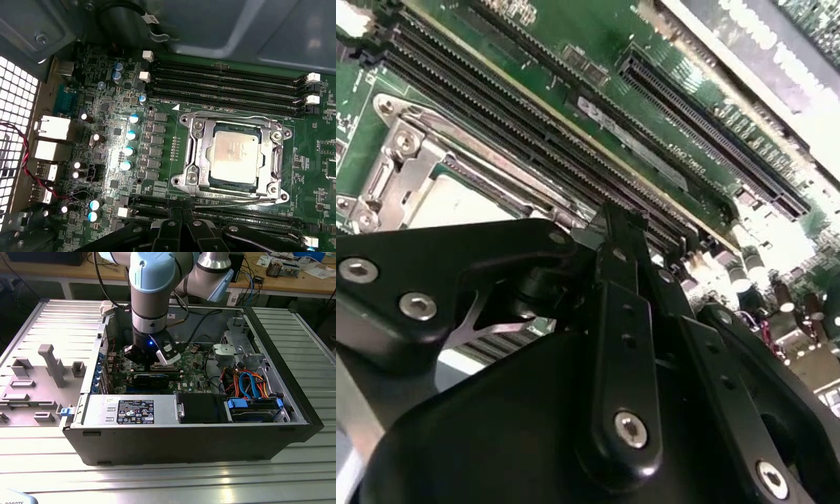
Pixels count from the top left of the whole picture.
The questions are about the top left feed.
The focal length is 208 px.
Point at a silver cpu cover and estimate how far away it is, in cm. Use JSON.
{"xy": [197, 152], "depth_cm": 18.0}
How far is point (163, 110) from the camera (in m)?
0.19
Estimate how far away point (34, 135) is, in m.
0.16
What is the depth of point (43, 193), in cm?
16.6
